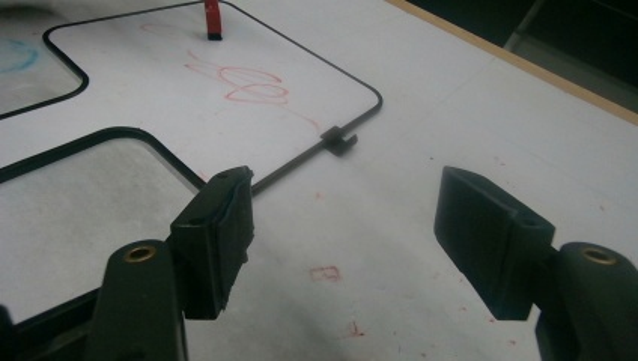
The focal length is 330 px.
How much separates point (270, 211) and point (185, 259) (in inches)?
3.80

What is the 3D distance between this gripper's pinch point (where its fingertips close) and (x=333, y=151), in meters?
0.10

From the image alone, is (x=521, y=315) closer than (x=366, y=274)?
Yes

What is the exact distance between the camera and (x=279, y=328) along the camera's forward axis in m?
0.13

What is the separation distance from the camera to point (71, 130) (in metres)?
0.17

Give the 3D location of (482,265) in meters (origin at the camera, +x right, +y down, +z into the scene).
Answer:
(0.041, 0.022, 0.082)

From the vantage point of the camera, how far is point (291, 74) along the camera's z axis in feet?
0.83

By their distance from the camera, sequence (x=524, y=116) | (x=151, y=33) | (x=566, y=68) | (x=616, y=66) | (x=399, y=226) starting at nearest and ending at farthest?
(x=399, y=226) < (x=151, y=33) < (x=524, y=116) < (x=616, y=66) < (x=566, y=68)

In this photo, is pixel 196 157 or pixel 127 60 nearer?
pixel 196 157

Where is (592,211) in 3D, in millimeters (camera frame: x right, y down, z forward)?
(185, 21, 219)

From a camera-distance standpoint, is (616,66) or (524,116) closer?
(524,116)

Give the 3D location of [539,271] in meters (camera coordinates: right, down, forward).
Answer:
(0.048, 0.020, 0.071)

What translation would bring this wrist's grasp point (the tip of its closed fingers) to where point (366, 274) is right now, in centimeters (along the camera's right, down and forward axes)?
(1.4, 3.8, 4.2)

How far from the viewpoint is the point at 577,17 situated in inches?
47.94

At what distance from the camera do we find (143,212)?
15.3 cm

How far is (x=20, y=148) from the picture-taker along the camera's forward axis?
0.522 ft

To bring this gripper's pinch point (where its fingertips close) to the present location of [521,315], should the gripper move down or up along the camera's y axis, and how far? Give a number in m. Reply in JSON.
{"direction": "down", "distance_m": 0.025}

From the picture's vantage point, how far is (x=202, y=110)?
20.4 cm

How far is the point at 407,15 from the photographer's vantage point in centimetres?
39.8

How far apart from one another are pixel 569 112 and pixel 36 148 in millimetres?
412

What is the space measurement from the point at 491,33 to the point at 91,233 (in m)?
1.72

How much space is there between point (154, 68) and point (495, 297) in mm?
237

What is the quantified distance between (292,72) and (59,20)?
0.590 ft

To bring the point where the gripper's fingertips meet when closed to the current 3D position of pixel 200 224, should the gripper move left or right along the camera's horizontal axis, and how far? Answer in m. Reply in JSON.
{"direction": "left", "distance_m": 0.034}

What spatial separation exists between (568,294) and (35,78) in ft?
0.90

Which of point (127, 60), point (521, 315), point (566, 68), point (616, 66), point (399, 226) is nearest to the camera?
point (521, 315)

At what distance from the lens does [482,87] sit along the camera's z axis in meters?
0.31
